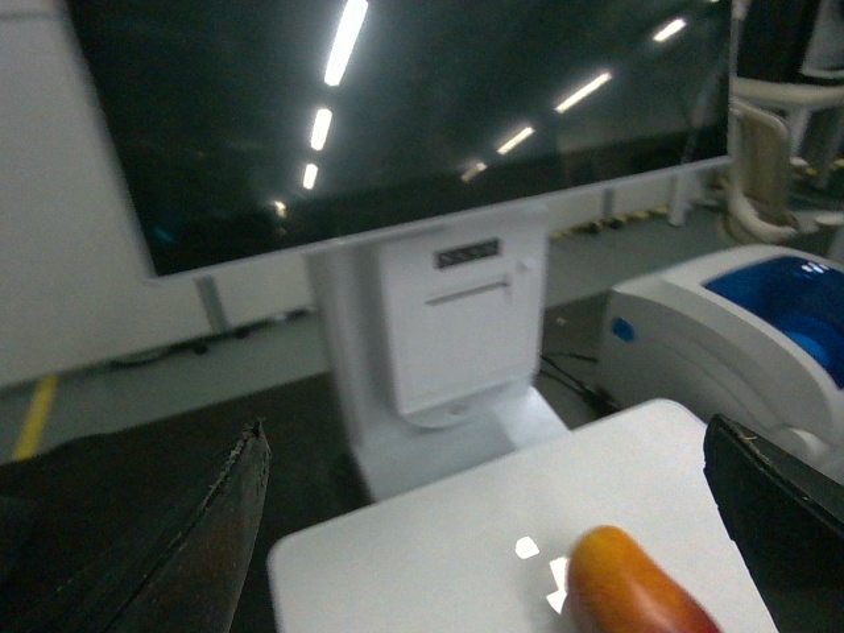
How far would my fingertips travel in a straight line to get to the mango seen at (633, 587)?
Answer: 22.9cm
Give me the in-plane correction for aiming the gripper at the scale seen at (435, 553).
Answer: left 0.7cm and down 24.4cm
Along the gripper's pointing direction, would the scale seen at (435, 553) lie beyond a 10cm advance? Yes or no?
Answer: yes
